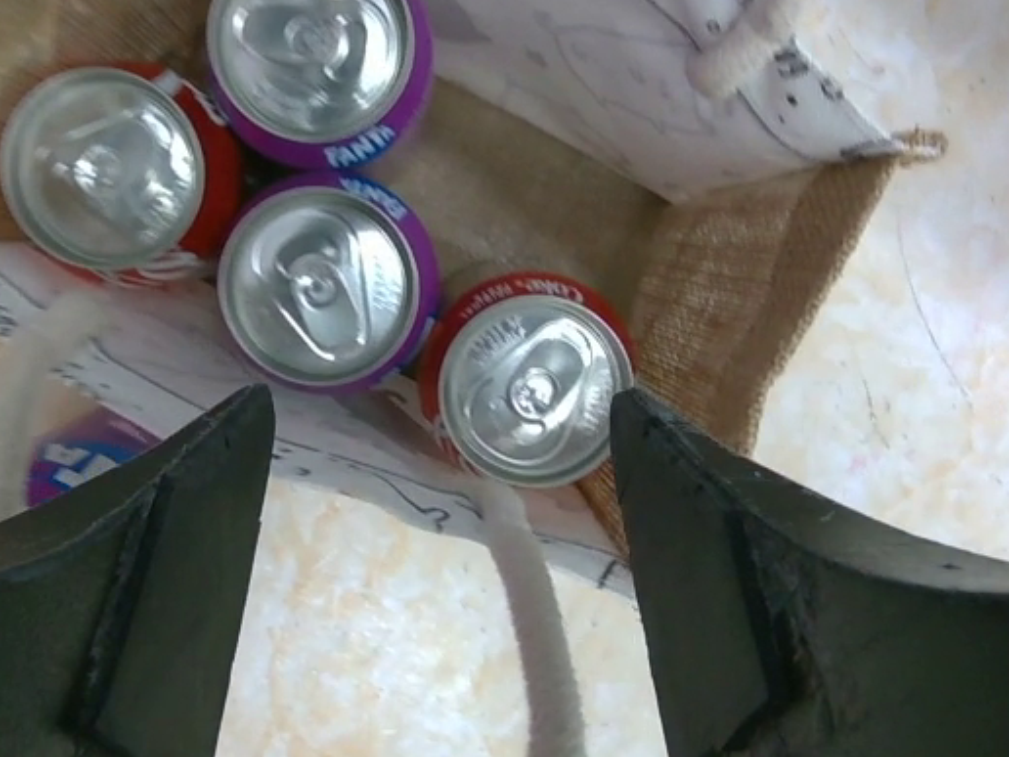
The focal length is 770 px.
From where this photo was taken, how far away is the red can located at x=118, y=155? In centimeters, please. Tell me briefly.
It's about 20.3 cm away.
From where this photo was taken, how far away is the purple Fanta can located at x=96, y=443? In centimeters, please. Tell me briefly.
It's about 25.9 cm away.
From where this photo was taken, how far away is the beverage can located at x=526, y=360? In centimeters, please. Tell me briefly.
It's about 20.9 cm away.
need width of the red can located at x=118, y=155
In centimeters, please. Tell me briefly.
I'd say 6.2 cm.
